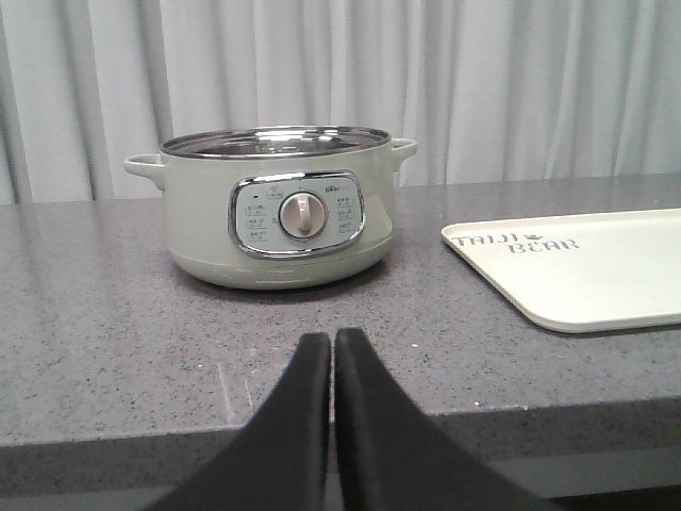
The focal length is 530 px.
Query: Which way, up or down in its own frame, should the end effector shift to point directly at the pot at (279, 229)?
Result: Move down.
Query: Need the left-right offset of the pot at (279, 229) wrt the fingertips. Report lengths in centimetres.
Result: Probably 4 centimetres left.
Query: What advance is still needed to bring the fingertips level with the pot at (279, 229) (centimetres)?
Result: 32 centimetres or so.
